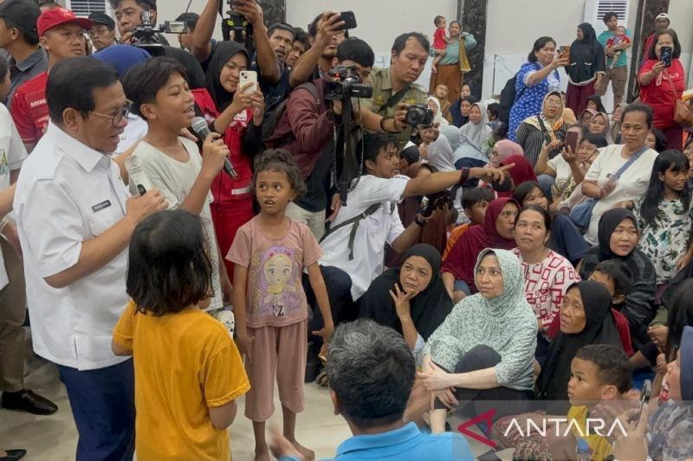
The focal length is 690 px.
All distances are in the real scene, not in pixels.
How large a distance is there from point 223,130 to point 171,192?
0.60 meters

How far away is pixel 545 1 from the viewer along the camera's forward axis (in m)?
10.2

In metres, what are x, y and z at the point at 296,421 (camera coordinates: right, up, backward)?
(-0.21, -0.83, -2.98)

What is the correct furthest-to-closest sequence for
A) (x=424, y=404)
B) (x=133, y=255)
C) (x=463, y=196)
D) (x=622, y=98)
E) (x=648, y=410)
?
(x=622, y=98) > (x=463, y=196) > (x=424, y=404) > (x=648, y=410) > (x=133, y=255)

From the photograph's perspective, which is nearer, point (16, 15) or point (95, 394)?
point (95, 394)

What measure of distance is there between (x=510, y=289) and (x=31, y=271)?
6.20ft

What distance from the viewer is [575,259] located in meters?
3.77

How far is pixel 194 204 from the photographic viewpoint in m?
2.04

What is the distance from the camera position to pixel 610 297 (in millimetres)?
2869

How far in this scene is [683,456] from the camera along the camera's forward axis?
182cm

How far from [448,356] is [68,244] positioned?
1.76 meters

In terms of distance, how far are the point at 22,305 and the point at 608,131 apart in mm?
5096

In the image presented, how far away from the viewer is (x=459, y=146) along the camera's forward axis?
5945 mm

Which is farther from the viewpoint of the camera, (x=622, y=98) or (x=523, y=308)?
(x=622, y=98)

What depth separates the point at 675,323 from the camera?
226 centimetres

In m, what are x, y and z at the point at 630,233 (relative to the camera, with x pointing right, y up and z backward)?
(1.43, -0.02, -3.48)

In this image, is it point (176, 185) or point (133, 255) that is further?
point (176, 185)

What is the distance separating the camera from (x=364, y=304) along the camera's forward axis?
3420 mm

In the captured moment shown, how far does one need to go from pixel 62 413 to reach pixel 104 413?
1.20 metres

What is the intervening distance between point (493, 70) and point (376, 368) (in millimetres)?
9514

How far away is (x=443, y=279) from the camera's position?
3682mm

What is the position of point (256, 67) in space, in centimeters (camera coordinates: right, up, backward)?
(-44, 79, -336)

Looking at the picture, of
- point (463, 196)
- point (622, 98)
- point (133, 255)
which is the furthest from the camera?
point (622, 98)
